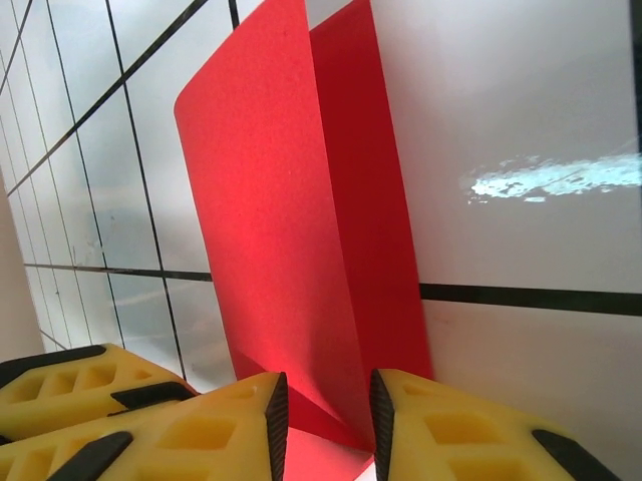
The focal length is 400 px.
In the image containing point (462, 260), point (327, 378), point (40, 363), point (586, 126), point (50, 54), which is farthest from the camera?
point (50, 54)

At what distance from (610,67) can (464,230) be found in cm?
3.7

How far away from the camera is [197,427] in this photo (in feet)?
0.231

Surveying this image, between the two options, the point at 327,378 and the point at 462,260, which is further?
the point at 327,378

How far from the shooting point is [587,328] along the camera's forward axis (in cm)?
7.1

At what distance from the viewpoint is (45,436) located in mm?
116

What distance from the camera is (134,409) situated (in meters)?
0.127

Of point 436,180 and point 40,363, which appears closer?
point 436,180

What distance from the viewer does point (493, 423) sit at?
0.065m

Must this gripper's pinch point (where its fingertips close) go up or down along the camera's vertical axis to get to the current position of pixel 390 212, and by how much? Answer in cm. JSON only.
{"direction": "up", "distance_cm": 4.2}

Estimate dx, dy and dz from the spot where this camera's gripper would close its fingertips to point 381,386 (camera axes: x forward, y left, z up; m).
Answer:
(-0.012, -0.010, 0.006)

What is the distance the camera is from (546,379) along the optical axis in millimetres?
78

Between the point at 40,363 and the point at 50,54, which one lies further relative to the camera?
the point at 50,54

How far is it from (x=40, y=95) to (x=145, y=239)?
21.0 cm

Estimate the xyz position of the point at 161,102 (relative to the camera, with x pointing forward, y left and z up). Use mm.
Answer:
(172, 70, 62)

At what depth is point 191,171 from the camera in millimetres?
156

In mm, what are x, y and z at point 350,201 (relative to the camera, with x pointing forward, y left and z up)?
(95, -7, 10)

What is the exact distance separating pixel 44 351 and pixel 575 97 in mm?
748

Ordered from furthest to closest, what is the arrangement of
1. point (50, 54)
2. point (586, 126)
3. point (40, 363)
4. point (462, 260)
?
point (50, 54)
point (40, 363)
point (462, 260)
point (586, 126)

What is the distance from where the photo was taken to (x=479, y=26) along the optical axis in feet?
0.243

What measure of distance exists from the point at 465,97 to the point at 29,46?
377 mm

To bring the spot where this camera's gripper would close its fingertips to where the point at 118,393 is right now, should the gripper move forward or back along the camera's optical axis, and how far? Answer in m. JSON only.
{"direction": "forward", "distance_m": 0.035}

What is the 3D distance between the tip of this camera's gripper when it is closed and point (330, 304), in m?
0.022

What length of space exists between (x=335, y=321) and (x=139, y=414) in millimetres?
71

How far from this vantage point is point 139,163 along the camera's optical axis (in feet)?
0.659

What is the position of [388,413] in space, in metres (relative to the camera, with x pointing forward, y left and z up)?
(0.072, -0.012, -0.031)
